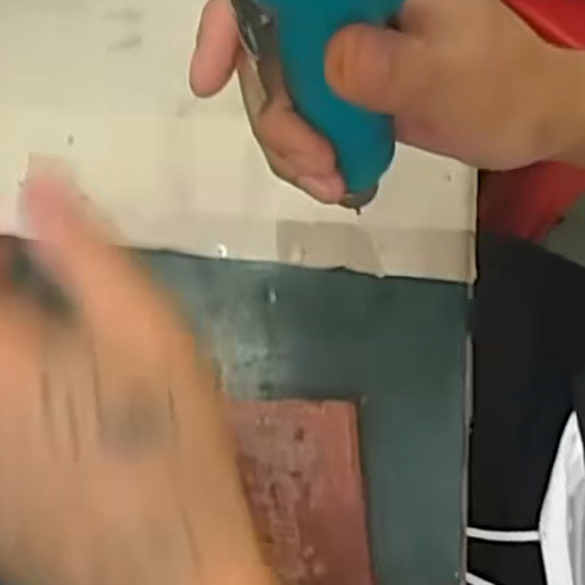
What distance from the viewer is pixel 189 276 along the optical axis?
1.413 ft

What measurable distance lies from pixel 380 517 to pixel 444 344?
3.65 inches

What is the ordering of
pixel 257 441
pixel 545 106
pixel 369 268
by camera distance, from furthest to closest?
1. pixel 369 268
2. pixel 257 441
3. pixel 545 106

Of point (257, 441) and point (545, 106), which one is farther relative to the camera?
point (257, 441)

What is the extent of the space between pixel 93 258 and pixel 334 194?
91mm

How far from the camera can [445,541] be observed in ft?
1.336

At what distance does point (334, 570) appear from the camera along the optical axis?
0.357 meters

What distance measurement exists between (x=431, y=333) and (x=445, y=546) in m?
0.104

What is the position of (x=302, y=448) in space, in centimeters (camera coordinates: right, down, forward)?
(0.4, 6.8, 37.3)

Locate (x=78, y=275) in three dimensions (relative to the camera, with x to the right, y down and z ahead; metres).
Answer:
(-0.066, -0.006, 0.254)

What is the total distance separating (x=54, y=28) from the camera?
47.1 cm

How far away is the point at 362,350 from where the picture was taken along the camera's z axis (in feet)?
1.431

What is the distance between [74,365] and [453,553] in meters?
0.237

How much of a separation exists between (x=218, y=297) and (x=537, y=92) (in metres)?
0.209

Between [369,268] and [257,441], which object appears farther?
[369,268]

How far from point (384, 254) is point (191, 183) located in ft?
0.360

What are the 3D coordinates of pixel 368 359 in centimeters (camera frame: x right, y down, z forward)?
(3.9, 3.4, 43.6)

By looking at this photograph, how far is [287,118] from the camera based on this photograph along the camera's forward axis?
27.9 centimetres

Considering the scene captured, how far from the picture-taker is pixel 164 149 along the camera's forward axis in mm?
450

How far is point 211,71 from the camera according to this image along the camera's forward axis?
255mm

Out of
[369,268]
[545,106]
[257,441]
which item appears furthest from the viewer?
[369,268]

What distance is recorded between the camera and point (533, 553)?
1.695 feet
